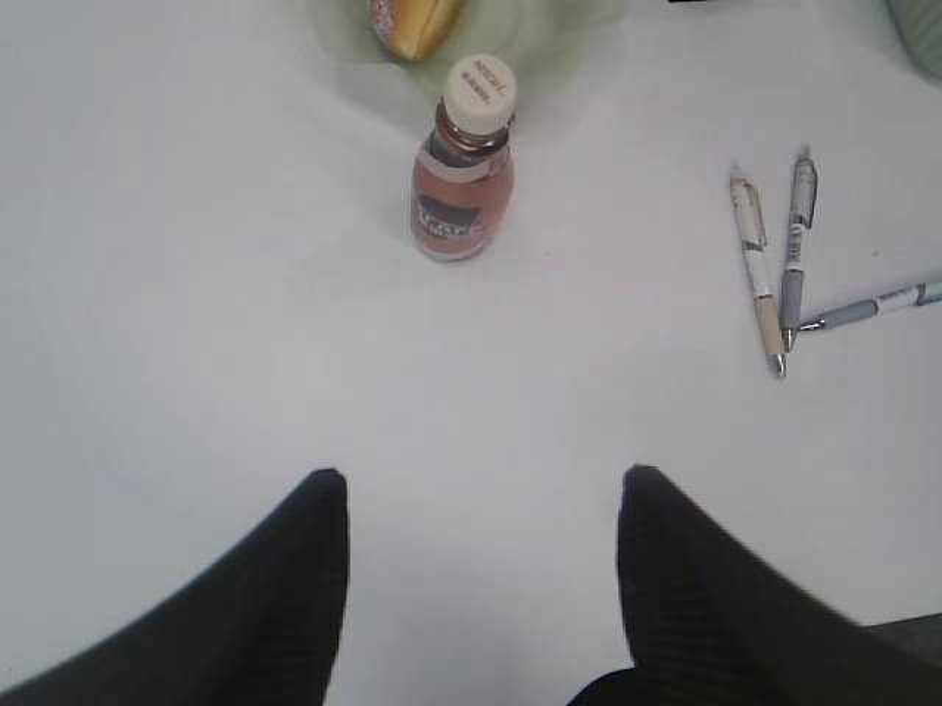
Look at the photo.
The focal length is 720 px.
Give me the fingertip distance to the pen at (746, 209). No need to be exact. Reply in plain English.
17 inches away.
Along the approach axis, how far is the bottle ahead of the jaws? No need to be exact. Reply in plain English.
Roughly 11 inches ahead of the tips.
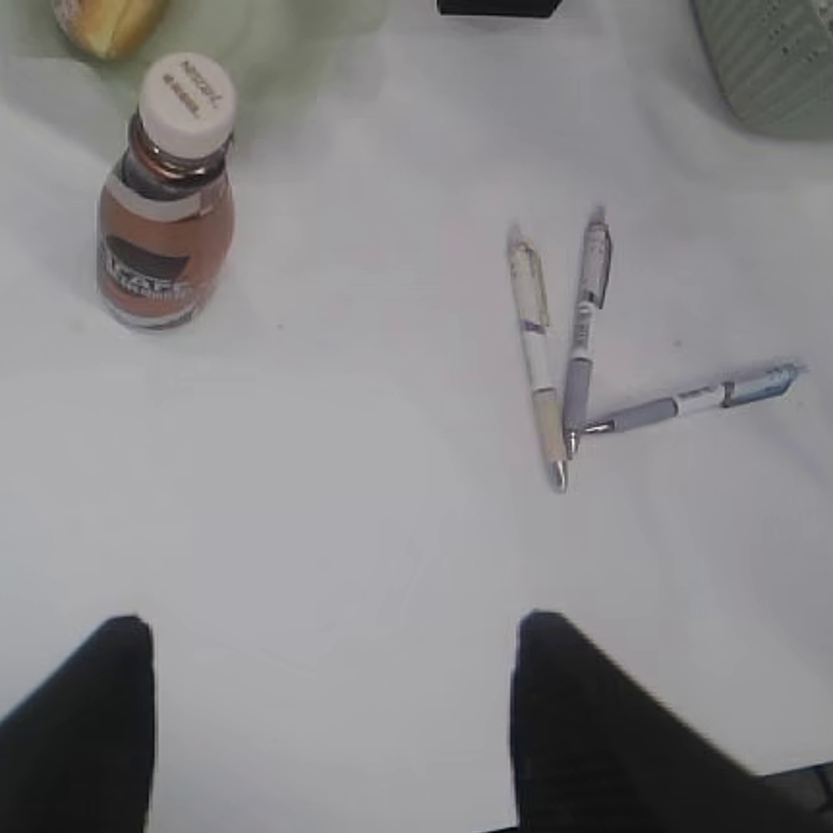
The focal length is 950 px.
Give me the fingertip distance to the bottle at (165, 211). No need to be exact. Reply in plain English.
11 inches away.
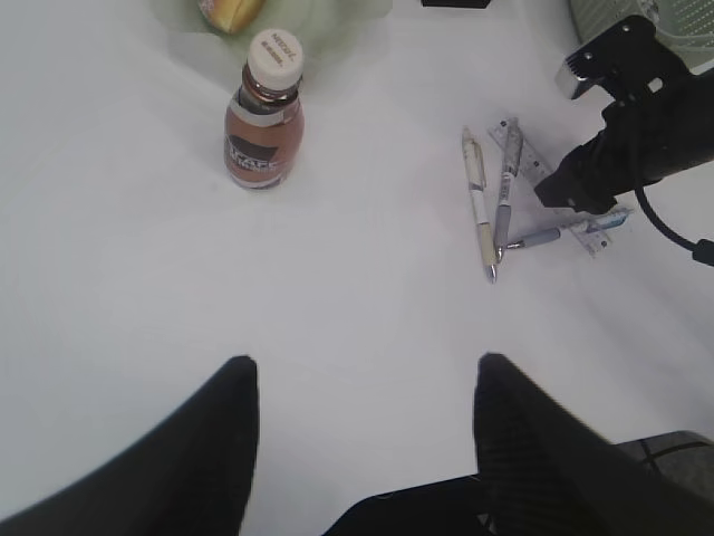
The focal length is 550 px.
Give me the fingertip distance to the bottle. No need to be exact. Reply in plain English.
11 inches away.
